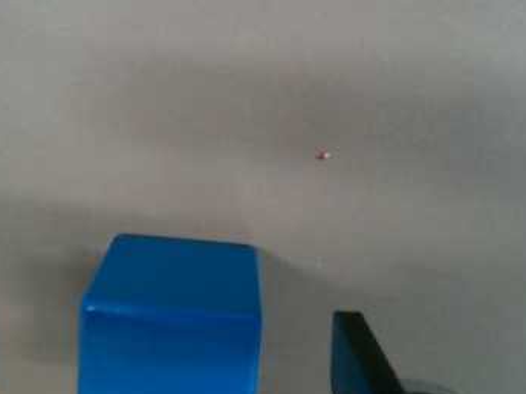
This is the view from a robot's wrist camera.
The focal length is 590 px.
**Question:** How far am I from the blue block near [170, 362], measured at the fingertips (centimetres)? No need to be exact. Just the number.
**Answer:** 1

